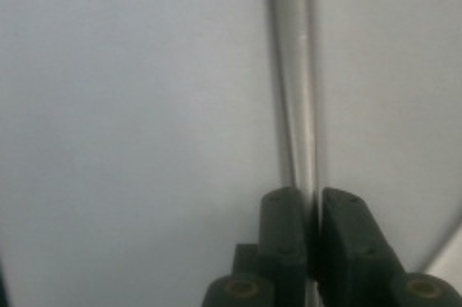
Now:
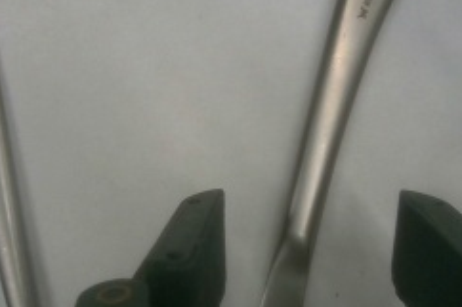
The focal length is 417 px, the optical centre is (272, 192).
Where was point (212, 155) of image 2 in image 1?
[459, 65]
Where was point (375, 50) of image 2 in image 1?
out of view
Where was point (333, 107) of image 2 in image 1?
out of view
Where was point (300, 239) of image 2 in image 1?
out of view
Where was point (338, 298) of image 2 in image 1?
out of view
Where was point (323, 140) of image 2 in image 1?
out of view
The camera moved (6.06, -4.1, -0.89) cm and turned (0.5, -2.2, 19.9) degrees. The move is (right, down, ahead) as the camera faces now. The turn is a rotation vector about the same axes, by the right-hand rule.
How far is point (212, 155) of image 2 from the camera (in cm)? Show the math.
Match in image 1: (459, 65)
Lens distortion: small
Corrected for the turn = (459, 65) rotated by (-0.5, 2.2, -19.9) degrees = (423, 7)
Disparity in x = 423 - 212 = 211 px
Pixels from centre = 423 - 272 = 151 px
Depth = (focal length * move right - pixels from centre * move ahead) / disparity = (417 * 6.06 - 151 * (-0.89)) / 211 = (2527.02 - (-134.39)) / 211 = 2661.41 / 211 = 12.6 cm
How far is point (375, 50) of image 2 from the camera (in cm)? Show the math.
Match in image 1: out of view, so can't triangulate
Depth: about 12.7 cm
